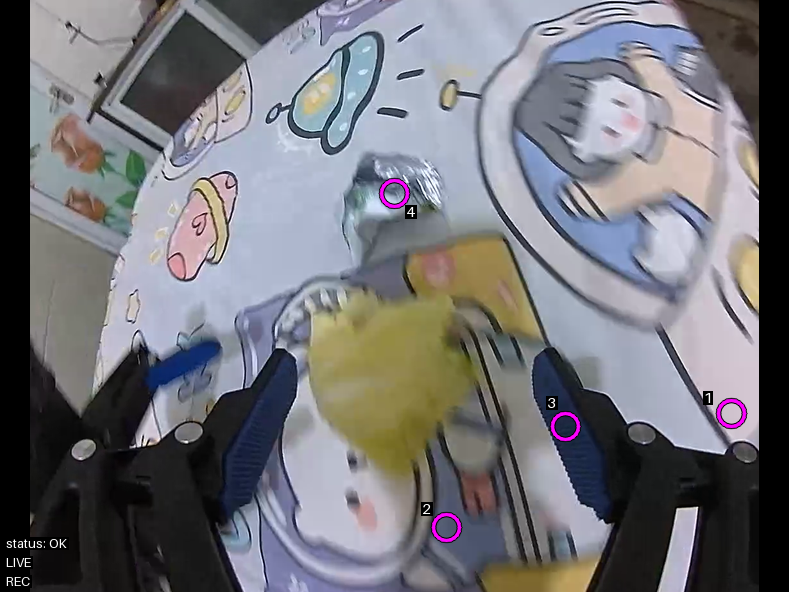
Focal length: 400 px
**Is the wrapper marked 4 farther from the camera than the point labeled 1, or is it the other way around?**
The wrapper marked 4.

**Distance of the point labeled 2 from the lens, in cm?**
Approximately 18.5 cm.

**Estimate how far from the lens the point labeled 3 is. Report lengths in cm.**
Approximately 9.0 cm.

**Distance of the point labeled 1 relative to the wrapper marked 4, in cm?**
Approximately 21.5 cm.

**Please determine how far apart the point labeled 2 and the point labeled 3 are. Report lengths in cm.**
Approximately 13.3 cm.

